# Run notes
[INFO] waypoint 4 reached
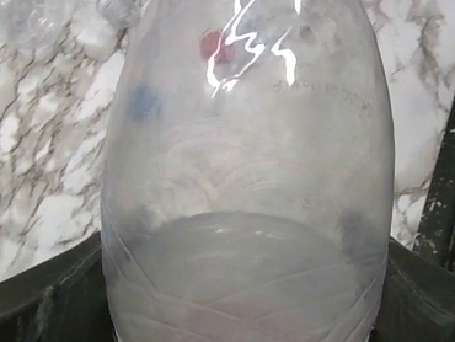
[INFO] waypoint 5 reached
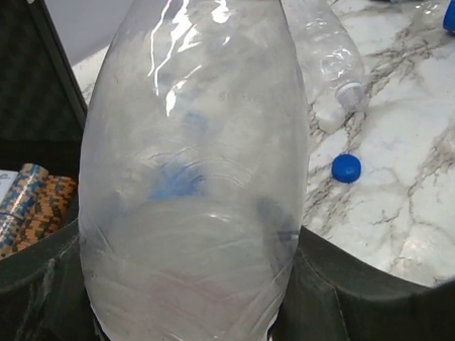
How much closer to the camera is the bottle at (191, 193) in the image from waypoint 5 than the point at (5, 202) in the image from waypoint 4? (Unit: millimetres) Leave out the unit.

292

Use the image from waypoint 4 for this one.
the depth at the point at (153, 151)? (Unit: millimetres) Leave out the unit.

81

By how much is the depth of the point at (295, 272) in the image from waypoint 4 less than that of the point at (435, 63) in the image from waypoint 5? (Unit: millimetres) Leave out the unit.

415

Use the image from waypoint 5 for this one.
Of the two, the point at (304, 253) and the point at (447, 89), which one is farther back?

point at (447, 89)

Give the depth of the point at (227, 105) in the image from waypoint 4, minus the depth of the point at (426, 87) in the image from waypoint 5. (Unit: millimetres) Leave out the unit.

-398

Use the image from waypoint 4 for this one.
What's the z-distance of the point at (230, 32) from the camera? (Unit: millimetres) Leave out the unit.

75

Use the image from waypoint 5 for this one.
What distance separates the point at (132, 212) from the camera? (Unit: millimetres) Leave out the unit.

77

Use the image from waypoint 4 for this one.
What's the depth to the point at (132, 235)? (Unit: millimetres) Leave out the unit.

87

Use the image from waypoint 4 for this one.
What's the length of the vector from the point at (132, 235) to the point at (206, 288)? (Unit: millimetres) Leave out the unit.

17

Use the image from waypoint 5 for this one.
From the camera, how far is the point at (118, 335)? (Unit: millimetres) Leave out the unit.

88

